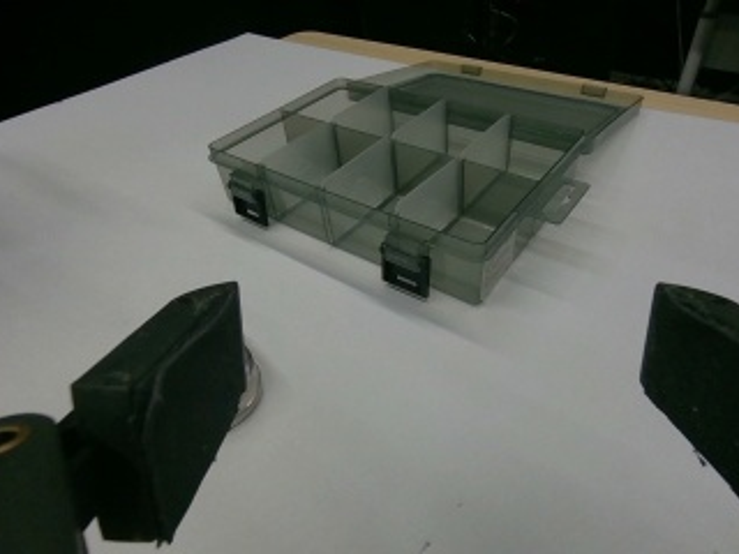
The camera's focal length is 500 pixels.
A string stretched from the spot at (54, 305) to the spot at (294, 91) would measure thirty centimetres.
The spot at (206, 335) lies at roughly eight centimetres from the camera.
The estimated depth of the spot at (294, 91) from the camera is forty-eight centimetres.
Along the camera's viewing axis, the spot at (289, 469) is twenty centimetres out.
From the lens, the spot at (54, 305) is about twenty-eight centimetres away.
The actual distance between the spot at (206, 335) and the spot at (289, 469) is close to thirteen centimetres.
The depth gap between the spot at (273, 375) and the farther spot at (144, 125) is twenty-two centimetres.
